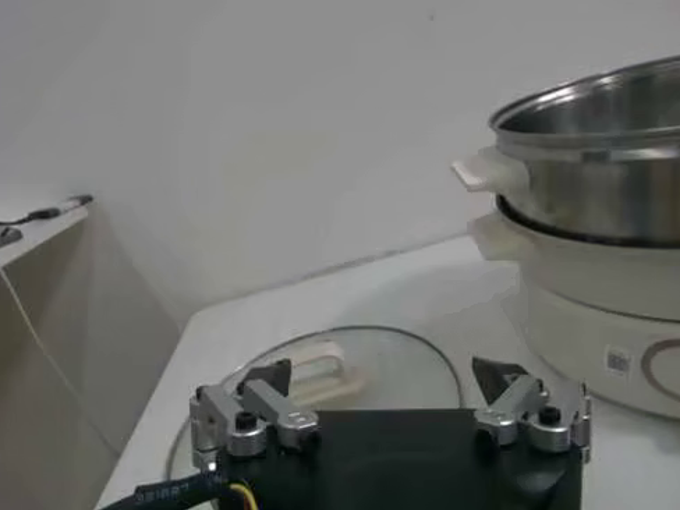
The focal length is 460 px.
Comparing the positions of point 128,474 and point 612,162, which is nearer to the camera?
point 612,162

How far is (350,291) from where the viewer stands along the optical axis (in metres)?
0.662

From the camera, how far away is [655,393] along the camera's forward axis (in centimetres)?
31.0

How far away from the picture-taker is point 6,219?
2.298 ft

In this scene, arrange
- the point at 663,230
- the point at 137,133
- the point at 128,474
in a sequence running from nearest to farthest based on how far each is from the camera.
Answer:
the point at 663,230
the point at 128,474
the point at 137,133

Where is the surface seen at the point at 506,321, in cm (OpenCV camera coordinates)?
(18.3, 7.3, 49.4)

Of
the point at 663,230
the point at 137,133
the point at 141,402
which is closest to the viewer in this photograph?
the point at 663,230

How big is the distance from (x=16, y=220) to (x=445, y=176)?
2.135 ft

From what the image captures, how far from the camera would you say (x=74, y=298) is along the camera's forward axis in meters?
0.754

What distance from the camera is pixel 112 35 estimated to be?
0.620 metres

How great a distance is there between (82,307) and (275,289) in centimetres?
31.8

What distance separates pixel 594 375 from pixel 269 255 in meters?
0.510

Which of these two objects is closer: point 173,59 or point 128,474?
point 128,474

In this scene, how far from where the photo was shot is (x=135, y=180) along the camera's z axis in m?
0.691

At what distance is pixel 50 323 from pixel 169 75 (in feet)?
1.483

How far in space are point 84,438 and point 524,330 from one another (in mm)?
810

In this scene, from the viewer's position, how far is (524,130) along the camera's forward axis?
0.438 m

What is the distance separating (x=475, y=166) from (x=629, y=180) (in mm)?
122

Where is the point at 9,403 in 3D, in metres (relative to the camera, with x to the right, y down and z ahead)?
(-0.580, 0.260, 0.819)

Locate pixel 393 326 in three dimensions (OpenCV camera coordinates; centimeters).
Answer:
(6.5, 8.6, 54.6)

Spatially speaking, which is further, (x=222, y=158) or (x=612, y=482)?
(x=222, y=158)

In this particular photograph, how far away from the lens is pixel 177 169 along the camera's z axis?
27.03 inches

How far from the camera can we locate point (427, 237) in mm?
738
